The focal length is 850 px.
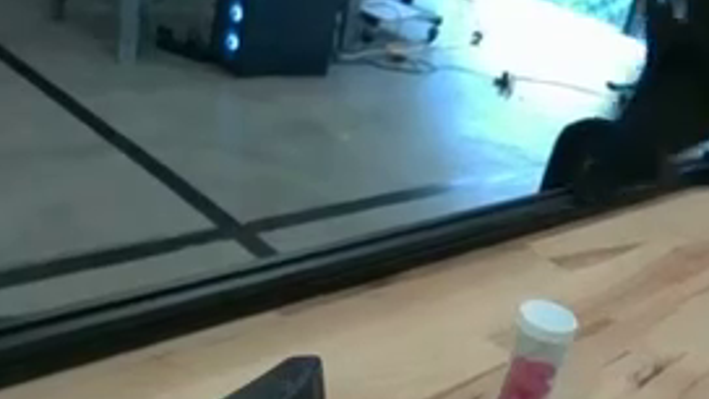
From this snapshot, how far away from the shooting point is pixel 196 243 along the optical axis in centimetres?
209.9

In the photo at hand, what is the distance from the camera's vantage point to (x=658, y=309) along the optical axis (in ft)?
1.728

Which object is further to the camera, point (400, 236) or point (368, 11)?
point (368, 11)

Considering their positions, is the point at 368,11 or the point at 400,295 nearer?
the point at 400,295

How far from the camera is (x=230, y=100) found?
304.8cm

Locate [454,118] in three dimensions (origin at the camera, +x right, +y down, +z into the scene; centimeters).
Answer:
(39.9, -31.4, 330.8)

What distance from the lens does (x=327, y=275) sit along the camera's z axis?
47.9cm

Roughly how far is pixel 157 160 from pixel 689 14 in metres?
2.358

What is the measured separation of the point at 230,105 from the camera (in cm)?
302.0

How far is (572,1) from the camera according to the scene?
13.936 feet

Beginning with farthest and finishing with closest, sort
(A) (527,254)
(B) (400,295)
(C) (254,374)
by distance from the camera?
(A) (527,254)
(B) (400,295)
(C) (254,374)

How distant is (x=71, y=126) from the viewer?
2623 millimetres

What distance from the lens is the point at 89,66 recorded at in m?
3.125

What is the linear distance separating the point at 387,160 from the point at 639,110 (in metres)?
2.514

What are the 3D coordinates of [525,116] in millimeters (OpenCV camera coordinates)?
(720, -349, 3510)

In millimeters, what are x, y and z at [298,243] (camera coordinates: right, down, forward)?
(-136, 114, 2177)

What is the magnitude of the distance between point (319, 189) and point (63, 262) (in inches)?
31.29

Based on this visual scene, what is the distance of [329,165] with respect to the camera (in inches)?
105.59

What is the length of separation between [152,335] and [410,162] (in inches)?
96.00

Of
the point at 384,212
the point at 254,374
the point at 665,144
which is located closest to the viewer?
the point at 665,144

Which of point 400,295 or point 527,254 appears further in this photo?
point 527,254

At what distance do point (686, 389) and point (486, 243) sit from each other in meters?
0.171

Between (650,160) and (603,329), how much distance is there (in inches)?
9.06
